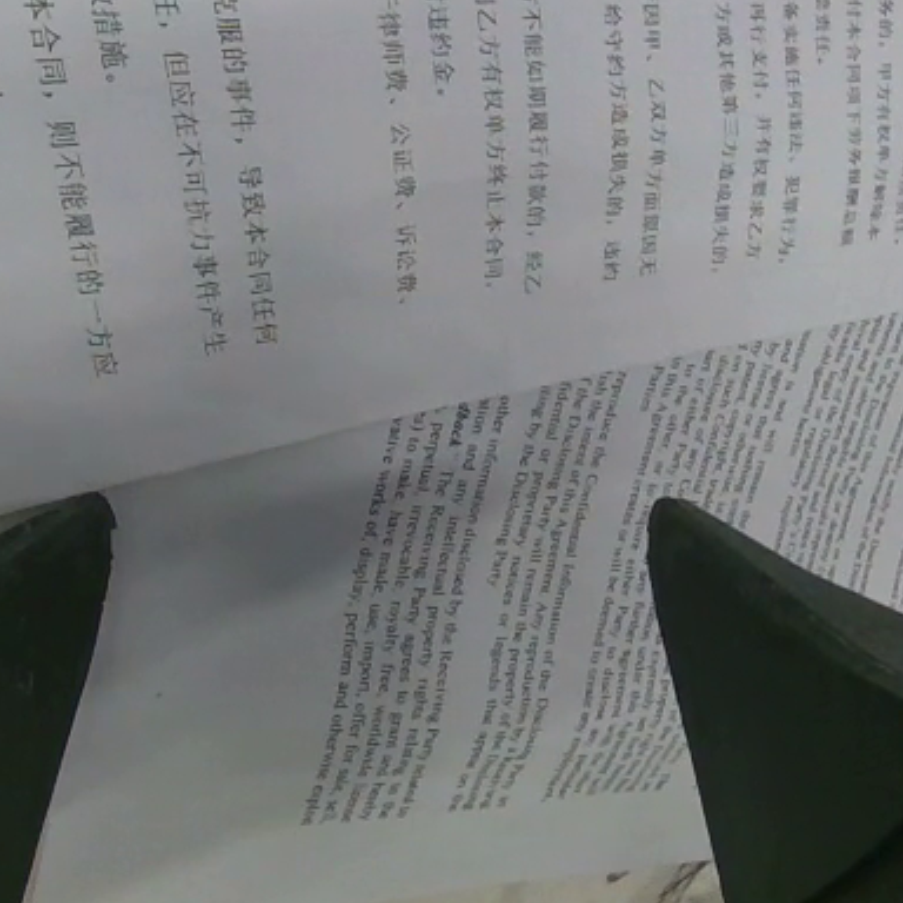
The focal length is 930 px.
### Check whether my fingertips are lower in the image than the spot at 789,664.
No

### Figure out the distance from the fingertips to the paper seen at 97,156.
About 6.9 cm

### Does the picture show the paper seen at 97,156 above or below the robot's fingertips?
Above

